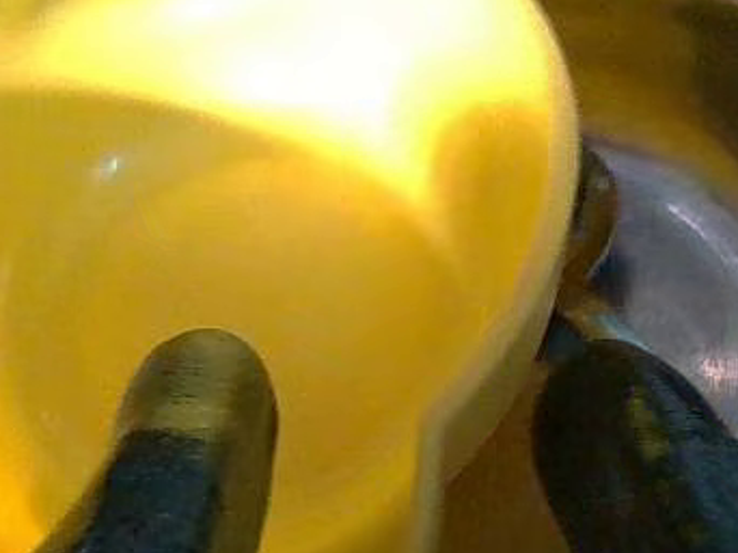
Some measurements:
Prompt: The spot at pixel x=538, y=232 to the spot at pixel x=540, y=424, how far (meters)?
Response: 0.026 meters

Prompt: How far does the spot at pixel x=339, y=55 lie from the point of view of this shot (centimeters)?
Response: 16.2 centimeters

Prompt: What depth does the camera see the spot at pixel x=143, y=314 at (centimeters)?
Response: 16.5 centimeters

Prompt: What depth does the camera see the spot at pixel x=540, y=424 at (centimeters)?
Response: 10.0 centimeters

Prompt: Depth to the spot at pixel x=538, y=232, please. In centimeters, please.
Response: 11.2 centimeters

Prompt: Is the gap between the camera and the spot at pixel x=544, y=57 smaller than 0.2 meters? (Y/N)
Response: Y

